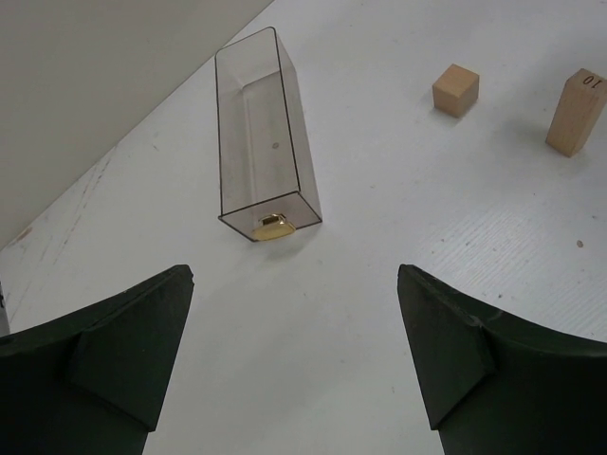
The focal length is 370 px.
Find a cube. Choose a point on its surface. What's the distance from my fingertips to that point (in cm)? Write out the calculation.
Where the fingertips would meet: at (291, 273), depth ≈ 14.9 cm
Cube: at (455, 90), depth ≈ 33.3 cm
Ahead = object depth - fingertip depth = 33.3 - 14.9 = 18.4 cm
Right of the fingertips ≈ 14.1 cm
Down from the fingertips ≈ -14.5 cm
Distance = sqrt(ahead^2 + right^2 + down^2) = sqrt(18.4^2 + 14.1^2 + (-14.5)^2) = 27.3 cm
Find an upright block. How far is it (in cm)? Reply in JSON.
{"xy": [576, 113], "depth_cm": 26.6}
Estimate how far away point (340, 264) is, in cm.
34.5
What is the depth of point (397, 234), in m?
0.335
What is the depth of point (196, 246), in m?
0.415
